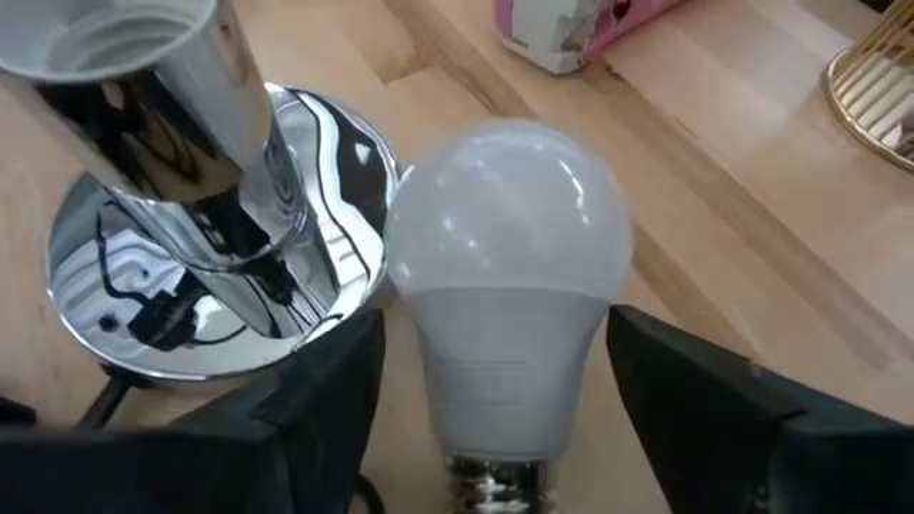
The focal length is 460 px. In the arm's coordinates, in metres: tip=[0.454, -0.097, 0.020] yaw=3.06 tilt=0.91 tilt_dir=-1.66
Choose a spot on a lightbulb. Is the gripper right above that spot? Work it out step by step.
Lightbulb: at (509, 244)
Where the gripper would land: (502, 333)
Gap right in the picture ≈ 0.000 m
Gap up in the picture ≈ 0.010 m
Picture right, in the arm's axes = (cos(yaw), sin(yaw)) = (cos(3.06), sin(3.06)) = (-0.997, 0.082)
Picture up, in the arm's axes = (-sin(yaw), cos(yaw)) = (-0.082, -0.997)
Move = gap right × picture right + gap up × picture up = 0.000 × (-0.997, 0.082) + 0.010 × (-0.082, -0.997) = (-0.001, -0.010) m
New position = tip + move = (0.454, -0.097) + (-0.001, -0.010) = (0.453, -0.107) m
Length of the move = √((-0.001)² + (-0.010)²) = 0.010 m
Lined up (within 0.02 m)? 0.010 < 0.02, so yes
